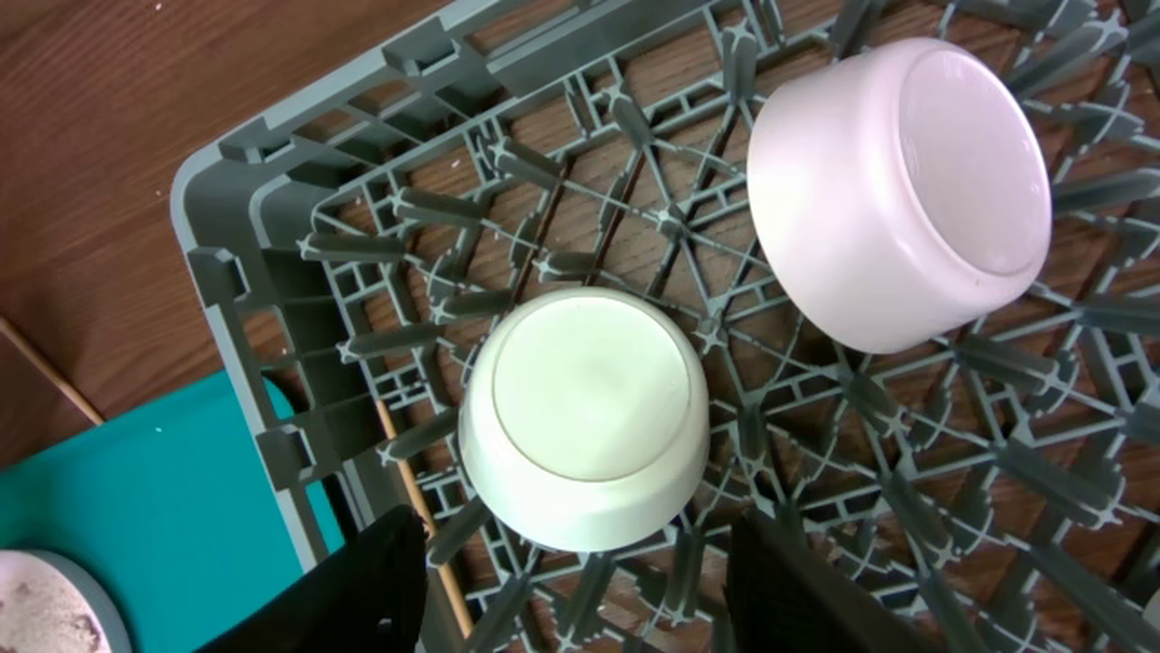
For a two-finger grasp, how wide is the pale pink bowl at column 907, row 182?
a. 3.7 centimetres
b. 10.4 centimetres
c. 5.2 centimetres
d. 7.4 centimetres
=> b
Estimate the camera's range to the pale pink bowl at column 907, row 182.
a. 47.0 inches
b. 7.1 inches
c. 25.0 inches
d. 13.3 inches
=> b
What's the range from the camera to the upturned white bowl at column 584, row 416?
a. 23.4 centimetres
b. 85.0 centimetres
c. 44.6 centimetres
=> a
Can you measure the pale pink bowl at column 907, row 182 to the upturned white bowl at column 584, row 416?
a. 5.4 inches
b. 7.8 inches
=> a
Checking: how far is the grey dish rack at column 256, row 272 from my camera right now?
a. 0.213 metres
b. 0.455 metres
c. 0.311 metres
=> c
